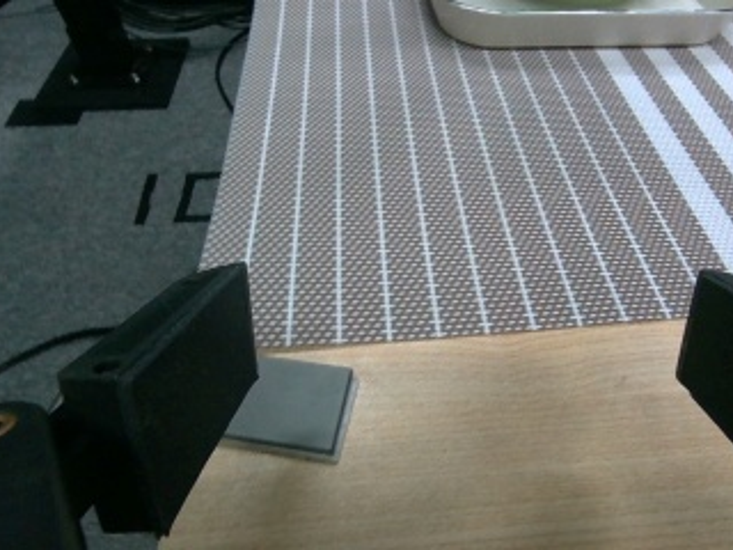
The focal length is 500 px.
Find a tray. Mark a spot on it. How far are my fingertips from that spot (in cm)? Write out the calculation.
Where the fingertips would meet: pixel (464, 308), depth ≈ 11.4 cm
Tray: pixel (589, 26), depth ≈ 21.0 cm
Ahead = object depth - fingertip depth = 21.0 - 11.4 = 9.6 cm
Right of the fingertips ≈ 6.2 cm
Down from the fingertips ≈ -11.4 cm
Distance = √(ahead² + right² + down²) = √(9.6² + 6.2² + (-11.4)²) = 16.1 cm
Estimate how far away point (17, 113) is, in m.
1.16
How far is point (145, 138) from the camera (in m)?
1.12
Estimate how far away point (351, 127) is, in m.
0.18
